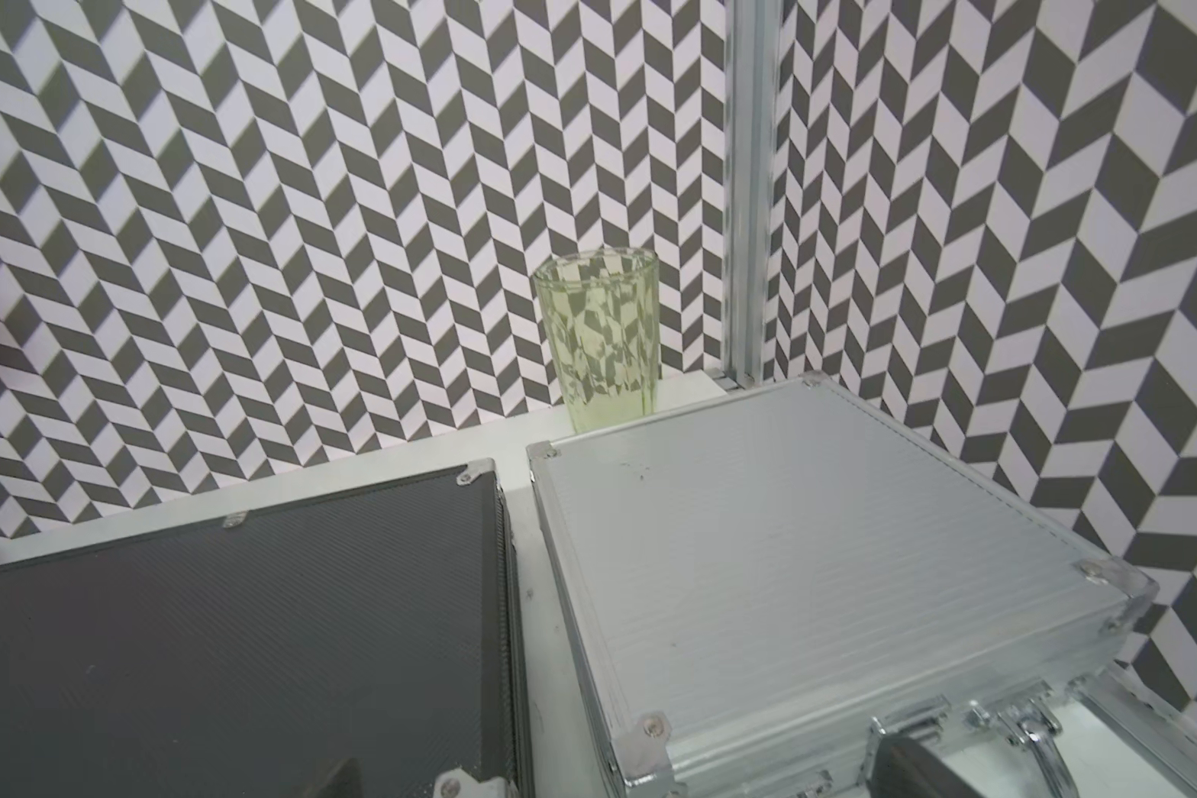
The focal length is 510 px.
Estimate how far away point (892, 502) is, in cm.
24.3
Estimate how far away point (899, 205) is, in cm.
34.7
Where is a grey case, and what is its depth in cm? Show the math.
Pixel: (814, 593)
Edges: (576, 664), (1075, 535)
Size in the image = sqrt((1075 - 576)^2 + (664 - 535)^2) = 515 px
Actual size: about 21.3 cm
Depth = focal length * actual size / size in the image = 510 * 21.3 / 515 = 21.1 cm
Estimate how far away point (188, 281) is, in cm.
43.1
